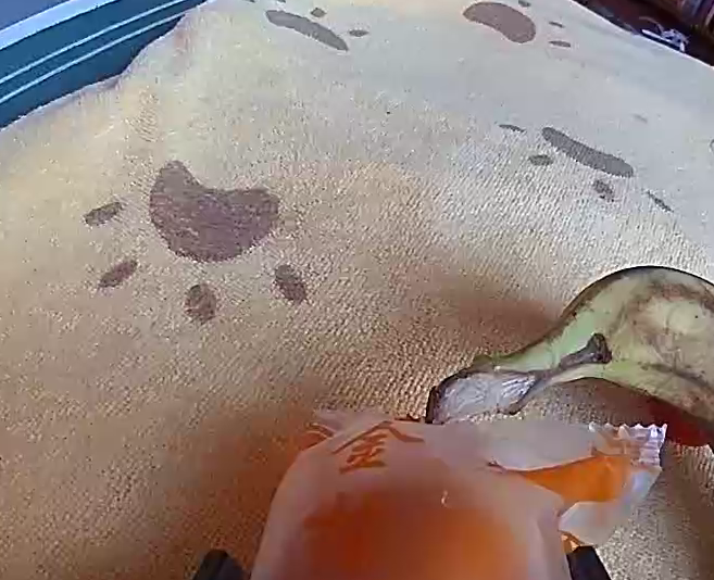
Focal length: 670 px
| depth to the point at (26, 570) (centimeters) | 11.2 |
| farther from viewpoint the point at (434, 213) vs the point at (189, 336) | point at (434, 213) |
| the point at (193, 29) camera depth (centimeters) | 25.9 |
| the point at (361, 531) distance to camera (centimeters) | 9.4 |
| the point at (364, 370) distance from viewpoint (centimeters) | 16.6 |
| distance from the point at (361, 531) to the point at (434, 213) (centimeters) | 13.5 |
